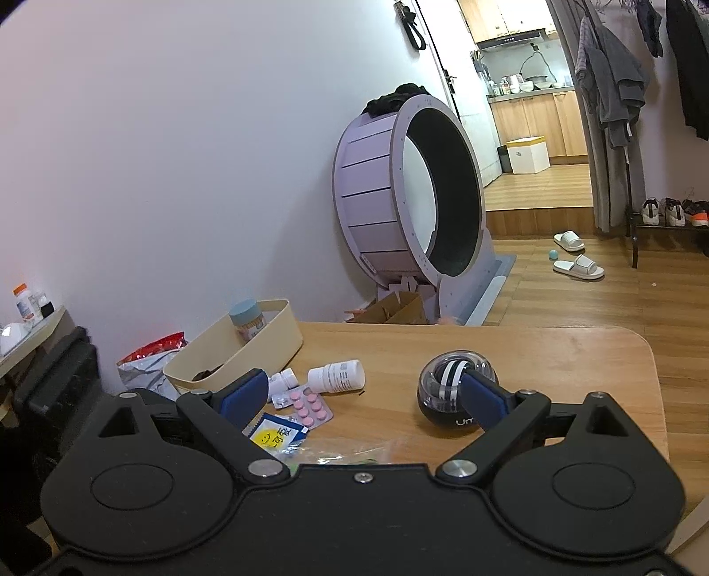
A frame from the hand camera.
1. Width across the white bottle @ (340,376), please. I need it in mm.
32 mm
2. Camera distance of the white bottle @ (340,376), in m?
0.351 m
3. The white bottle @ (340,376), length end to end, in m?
0.065 m
